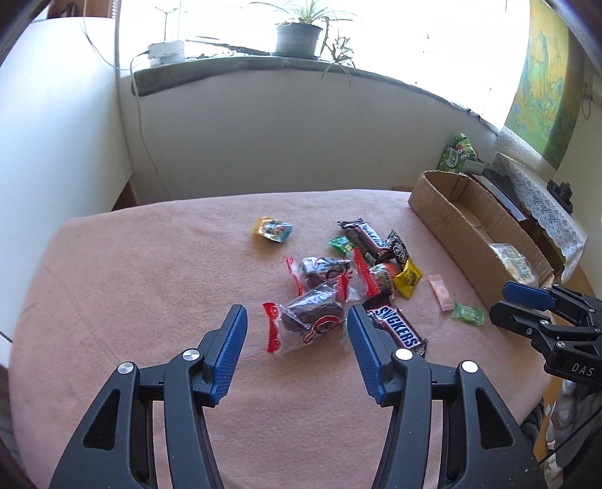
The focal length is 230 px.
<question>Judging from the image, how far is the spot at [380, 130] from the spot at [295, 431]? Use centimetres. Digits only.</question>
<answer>82.7</answer>
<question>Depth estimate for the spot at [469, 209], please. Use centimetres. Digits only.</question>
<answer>37.4</answer>
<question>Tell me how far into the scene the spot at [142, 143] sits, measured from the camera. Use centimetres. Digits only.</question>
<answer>52.4</answer>
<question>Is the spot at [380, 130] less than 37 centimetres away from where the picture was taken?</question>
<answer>no</answer>
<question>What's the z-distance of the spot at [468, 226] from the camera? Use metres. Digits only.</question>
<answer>0.238</answer>
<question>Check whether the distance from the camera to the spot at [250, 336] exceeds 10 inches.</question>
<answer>no</answer>
